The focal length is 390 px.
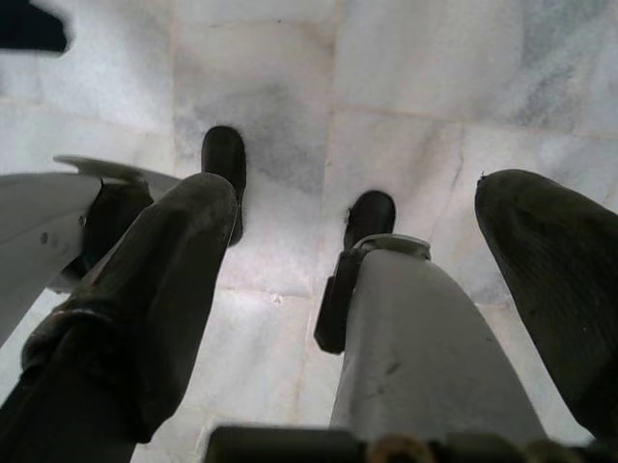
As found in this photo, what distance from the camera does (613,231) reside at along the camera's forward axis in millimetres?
65

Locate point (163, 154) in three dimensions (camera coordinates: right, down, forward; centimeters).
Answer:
(-22.6, -11.1, 61.5)

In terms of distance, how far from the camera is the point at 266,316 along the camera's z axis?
0.68m

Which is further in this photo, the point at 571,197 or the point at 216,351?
the point at 216,351

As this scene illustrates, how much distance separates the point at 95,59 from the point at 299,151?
13.26 inches

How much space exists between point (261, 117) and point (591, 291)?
0.56 metres

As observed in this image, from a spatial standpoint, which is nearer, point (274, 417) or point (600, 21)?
point (600, 21)

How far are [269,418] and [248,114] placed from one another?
54.9cm

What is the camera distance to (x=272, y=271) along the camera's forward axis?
0.65 meters

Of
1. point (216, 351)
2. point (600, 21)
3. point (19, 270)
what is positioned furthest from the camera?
point (216, 351)

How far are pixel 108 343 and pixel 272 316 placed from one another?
62.6 cm

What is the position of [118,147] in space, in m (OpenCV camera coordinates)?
(-0.299, -0.123, 0.617)

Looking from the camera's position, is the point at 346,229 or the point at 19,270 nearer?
the point at 19,270

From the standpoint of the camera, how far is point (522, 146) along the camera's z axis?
0.58m

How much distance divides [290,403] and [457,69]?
24.74 inches

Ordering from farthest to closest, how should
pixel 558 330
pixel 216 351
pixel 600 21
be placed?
1. pixel 216 351
2. pixel 600 21
3. pixel 558 330

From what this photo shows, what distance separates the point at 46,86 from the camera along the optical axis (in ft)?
1.98

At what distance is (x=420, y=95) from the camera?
57.0 cm

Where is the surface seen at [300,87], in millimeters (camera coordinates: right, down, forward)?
(-11, -203, 576)

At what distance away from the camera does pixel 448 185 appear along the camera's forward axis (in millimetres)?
598

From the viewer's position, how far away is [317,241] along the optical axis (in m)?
0.63

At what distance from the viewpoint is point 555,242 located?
73 millimetres

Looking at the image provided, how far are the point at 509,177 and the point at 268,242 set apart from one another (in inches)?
22.05
